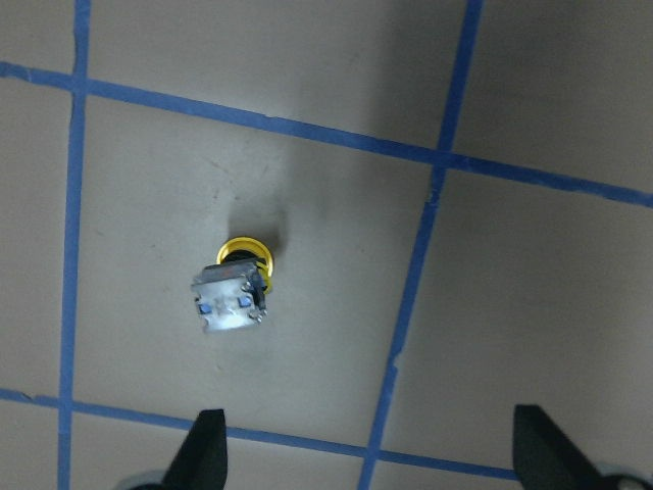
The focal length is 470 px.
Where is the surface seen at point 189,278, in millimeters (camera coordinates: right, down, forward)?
(-94, 21, 318)

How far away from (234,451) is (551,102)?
0.325 m

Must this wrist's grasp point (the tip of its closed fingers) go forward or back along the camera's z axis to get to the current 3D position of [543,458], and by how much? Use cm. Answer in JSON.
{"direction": "back", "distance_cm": 3.6}

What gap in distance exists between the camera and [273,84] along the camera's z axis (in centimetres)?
28.6

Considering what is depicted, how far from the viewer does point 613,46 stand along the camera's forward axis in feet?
0.934

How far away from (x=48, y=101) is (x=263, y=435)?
0.267 metres

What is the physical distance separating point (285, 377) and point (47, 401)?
0.175 meters

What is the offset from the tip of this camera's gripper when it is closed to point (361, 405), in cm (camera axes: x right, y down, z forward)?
(1.1, 5.8, 18.5)

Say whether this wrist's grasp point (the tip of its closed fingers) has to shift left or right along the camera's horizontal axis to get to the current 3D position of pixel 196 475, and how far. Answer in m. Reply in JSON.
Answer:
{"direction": "left", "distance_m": 0.045}

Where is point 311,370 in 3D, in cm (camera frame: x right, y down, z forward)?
(-1.2, 8.7, 33.6)

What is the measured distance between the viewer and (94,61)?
28.2 cm

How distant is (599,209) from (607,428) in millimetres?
169

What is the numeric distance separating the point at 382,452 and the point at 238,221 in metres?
0.206

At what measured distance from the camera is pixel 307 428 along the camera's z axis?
0.349 m

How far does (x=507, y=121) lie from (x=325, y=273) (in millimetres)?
150

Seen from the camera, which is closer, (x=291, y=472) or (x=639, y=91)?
(x=639, y=91)

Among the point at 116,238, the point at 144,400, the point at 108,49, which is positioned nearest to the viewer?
the point at 108,49

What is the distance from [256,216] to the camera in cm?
30.6

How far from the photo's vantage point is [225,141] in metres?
0.294

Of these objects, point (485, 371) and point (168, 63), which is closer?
point (168, 63)

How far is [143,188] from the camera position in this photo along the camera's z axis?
0.300 meters

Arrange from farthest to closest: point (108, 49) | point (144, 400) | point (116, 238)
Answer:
point (144, 400), point (116, 238), point (108, 49)

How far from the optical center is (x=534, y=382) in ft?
1.124

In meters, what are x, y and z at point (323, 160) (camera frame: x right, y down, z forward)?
(-0.003, -0.054, 0.298)

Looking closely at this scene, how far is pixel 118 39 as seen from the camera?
278 millimetres

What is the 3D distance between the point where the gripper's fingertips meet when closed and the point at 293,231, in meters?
0.167
